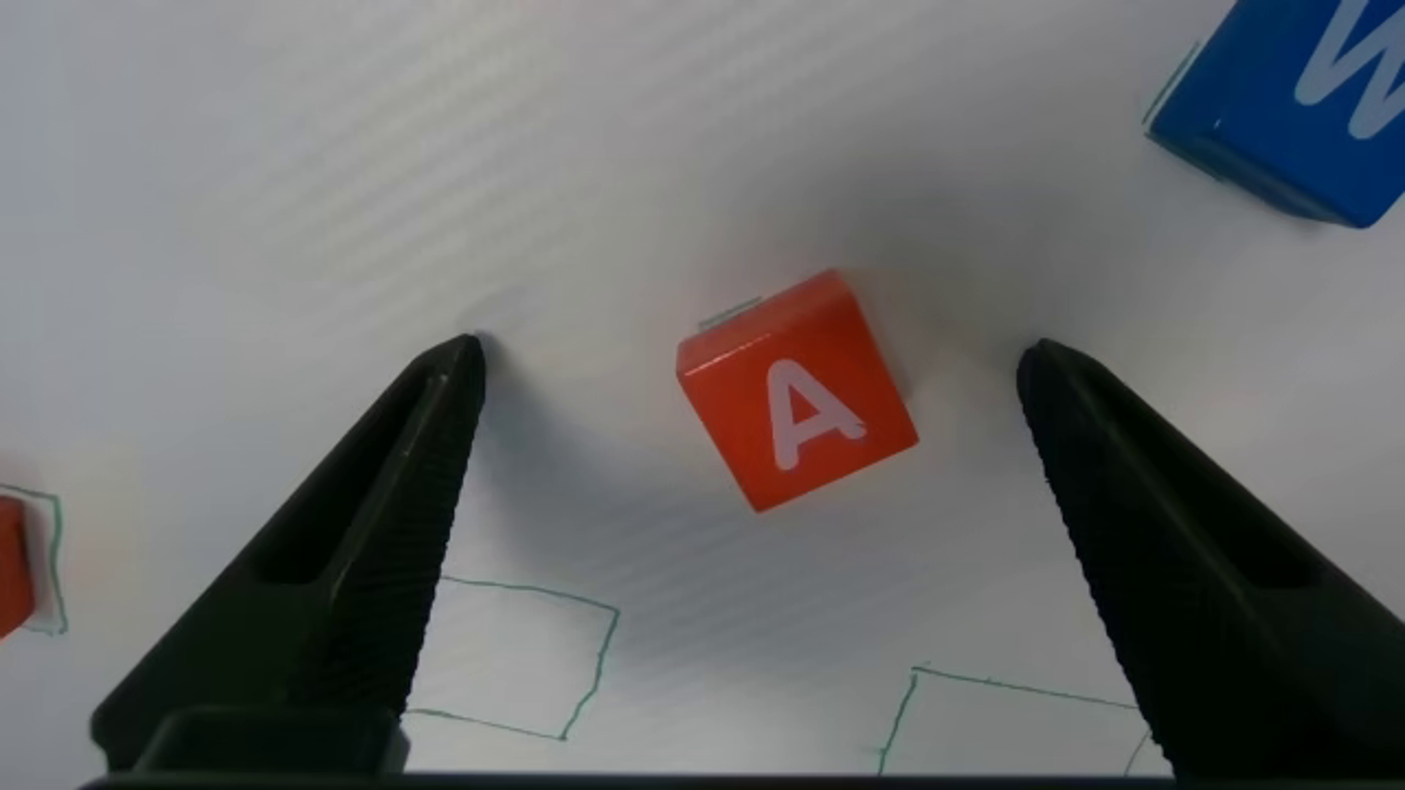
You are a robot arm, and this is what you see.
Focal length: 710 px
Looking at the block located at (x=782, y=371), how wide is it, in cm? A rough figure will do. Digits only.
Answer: 3
